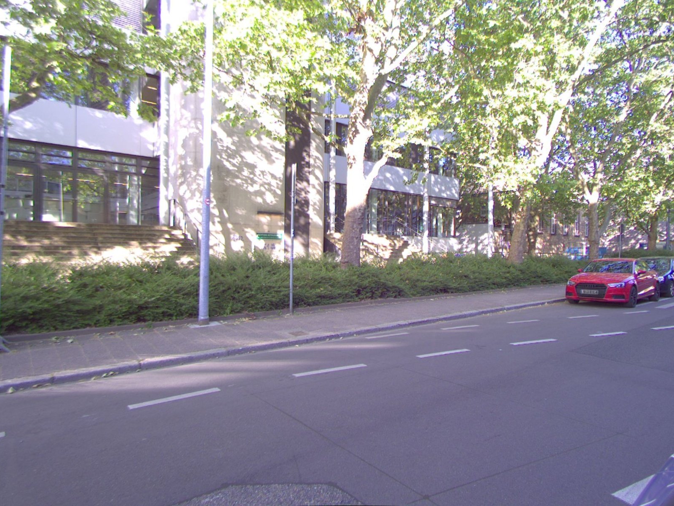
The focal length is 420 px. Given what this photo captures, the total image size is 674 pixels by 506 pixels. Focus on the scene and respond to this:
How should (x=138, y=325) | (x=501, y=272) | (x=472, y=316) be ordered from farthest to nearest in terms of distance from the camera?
(x=501, y=272) → (x=472, y=316) → (x=138, y=325)

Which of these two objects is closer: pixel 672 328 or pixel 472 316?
pixel 672 328

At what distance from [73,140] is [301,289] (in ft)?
46.2

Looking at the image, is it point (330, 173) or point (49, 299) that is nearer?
point (49, 299)

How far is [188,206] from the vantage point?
16.7 meters

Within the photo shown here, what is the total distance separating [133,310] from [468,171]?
1380 inches

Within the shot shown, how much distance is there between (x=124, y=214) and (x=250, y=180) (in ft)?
21.0

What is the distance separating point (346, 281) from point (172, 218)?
974 centimetres

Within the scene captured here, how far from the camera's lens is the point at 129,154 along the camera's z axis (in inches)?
762

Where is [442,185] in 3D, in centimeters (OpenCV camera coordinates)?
(837, -516, 3300)

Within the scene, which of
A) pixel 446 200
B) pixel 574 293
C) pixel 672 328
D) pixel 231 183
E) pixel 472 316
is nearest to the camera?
pixel 672 328

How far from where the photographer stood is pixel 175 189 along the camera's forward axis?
56.0 ft

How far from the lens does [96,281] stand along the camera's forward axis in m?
7.95

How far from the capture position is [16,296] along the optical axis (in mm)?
6638

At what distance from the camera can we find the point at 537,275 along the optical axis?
16660 mm

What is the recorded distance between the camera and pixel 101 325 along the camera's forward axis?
7240 mm

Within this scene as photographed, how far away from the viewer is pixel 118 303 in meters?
7.45

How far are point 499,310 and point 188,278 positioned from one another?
7.90m

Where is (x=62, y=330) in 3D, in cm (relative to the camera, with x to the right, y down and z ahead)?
(-440, 120, 684)

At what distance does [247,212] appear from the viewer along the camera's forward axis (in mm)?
17496

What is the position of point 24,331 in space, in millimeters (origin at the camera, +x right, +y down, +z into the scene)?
(-4887, 1179, 6697)

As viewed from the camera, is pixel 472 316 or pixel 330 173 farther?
pixel 330 173

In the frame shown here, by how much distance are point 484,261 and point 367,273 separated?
271 inches
